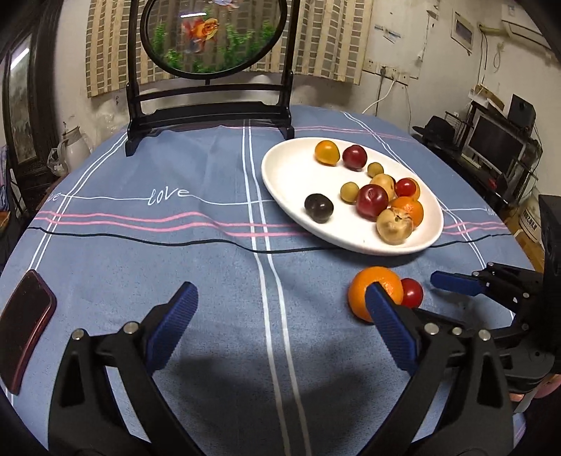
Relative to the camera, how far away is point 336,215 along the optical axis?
0.796ft

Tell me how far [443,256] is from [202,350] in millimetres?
276

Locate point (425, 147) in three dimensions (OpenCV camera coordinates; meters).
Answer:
(0.417, -0.214, 0.489)

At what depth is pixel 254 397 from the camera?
0.106m

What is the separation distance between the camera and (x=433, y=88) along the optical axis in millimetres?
936

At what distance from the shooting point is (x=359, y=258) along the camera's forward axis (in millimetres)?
205

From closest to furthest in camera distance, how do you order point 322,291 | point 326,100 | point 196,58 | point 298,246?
point 322,291 → point 298,246 → point 196,58 → point 326,100

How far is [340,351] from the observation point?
0.137 m

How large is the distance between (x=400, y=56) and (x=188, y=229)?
4.604 ft

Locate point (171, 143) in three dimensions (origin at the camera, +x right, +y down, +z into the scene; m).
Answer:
(-0.208, -0.149, 0.354)

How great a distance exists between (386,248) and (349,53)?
1.038 metres

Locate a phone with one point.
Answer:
(24,328)

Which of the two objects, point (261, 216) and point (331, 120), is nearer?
point (261, 216)

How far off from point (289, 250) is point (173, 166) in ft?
0.742

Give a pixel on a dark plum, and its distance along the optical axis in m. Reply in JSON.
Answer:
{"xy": [318, 208], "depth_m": 0.217}

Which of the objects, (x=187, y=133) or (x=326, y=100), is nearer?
(x=187, y=133)

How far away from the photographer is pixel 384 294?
0.094 m

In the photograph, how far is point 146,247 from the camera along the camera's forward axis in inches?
7.31

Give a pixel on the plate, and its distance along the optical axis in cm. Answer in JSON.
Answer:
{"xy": [281, 176], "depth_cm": 27.9}

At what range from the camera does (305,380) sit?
11.9cm
